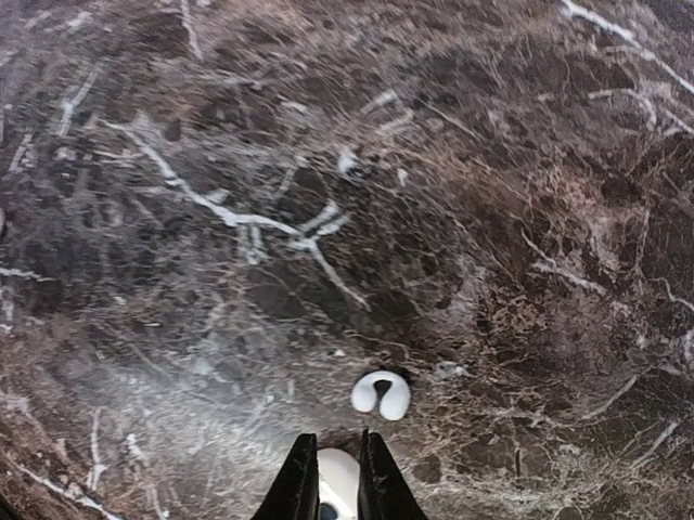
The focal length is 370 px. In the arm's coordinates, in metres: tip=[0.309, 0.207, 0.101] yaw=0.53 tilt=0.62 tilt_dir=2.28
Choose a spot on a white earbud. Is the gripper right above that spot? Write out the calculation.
White earbud: at (394, 405)
Spot straight below the gripper: (360, 393)
Offset right in the image: about 0.016 m
Offset up in the image: about -0.006 m
Image right, in the arm's axes = (cos(yaw), sin(yaw)) = (cos(0.53), sin(0.53)) = (0.863, 0.506)
Image up, in the arm's axes = (-sin(yaw), cos(yaw)) = (-0.506, 0.863)
Move = offset right * image right + offset up * image up = 0.016 * (0.863, 0.506) + (-0.006) * (-0.506, 0.863) = (0.017, 0.003) m
New position = tip + move = (0.309, 0.207) + (0.017, 0.003) = (0.326, 0.210) m
Length of the move = sqrt(0.017^2 + 0.003^2) = 0.017 m
Lined up (within 0.02 m)? 0.017 < 0.02, so yes
